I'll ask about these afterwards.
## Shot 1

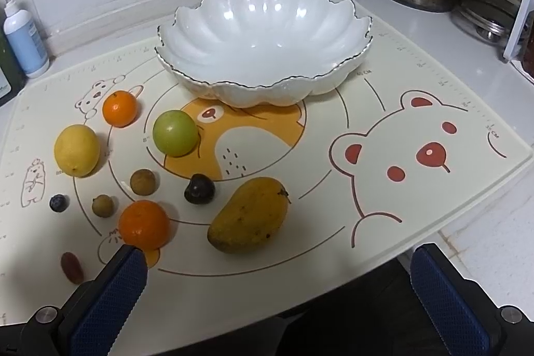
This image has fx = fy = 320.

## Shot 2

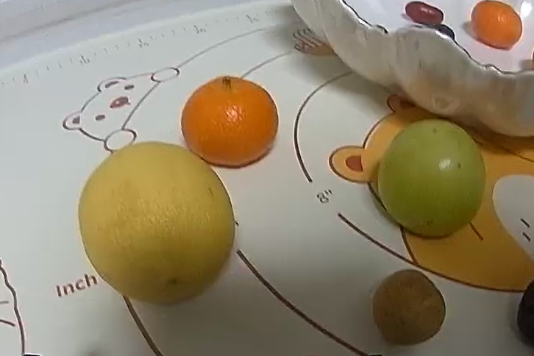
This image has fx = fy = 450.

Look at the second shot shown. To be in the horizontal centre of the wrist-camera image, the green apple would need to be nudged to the left.
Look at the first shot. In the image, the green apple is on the left.
